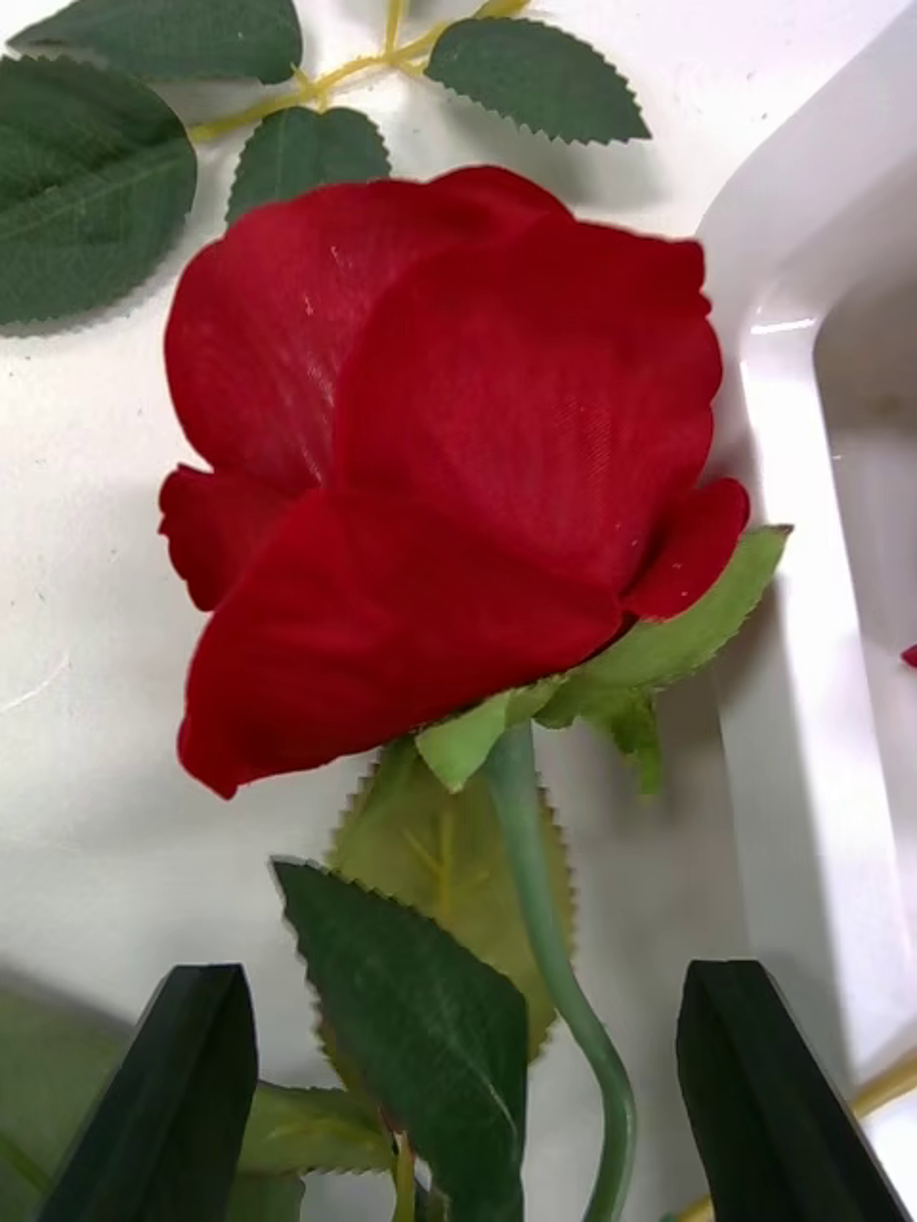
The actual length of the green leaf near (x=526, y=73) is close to 1.8 inches.
